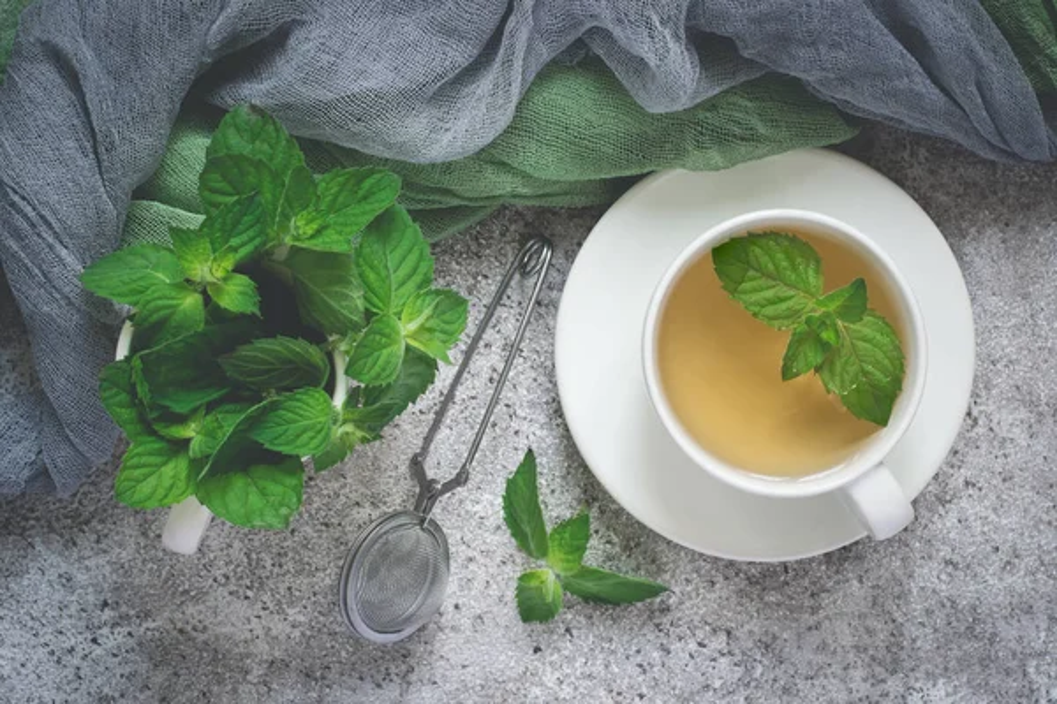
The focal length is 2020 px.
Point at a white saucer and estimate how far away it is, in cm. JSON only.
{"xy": [619, 351], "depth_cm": 72.8}
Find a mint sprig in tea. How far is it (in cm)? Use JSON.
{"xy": [781, 352], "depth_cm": 71.1}
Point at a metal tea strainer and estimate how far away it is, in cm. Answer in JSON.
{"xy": [413, 537], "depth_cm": 75.1}
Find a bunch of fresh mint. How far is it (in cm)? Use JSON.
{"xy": [268, 330], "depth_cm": 65.8}
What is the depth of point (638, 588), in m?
0.744
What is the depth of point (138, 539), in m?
0.768
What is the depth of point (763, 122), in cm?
71.9
